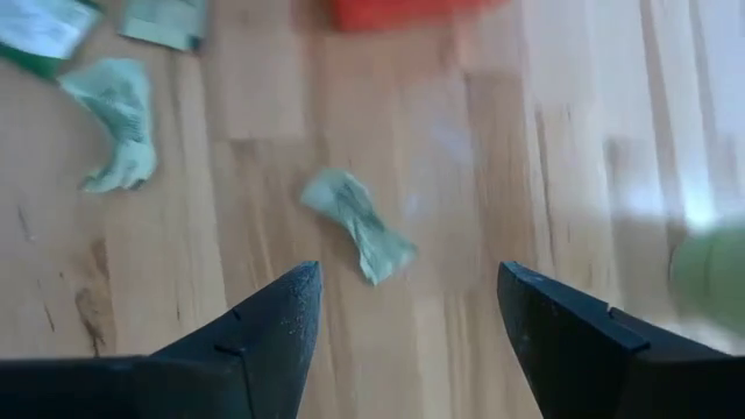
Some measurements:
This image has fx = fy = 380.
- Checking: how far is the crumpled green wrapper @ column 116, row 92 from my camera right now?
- 0.156m
